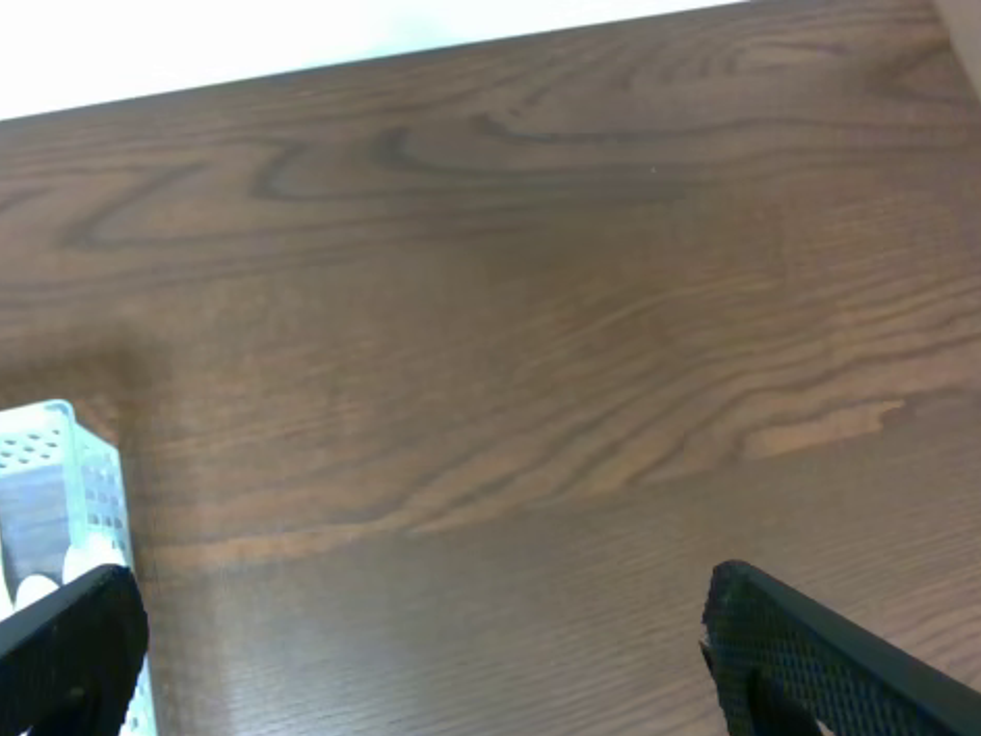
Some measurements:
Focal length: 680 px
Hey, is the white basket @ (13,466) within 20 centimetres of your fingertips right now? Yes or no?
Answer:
no
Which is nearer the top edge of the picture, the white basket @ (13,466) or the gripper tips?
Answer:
the white basket @ (13,466)
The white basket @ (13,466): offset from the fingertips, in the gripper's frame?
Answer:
left 24.8 centimetres; down 15.5 centimetres; forward 27.9 centimetres
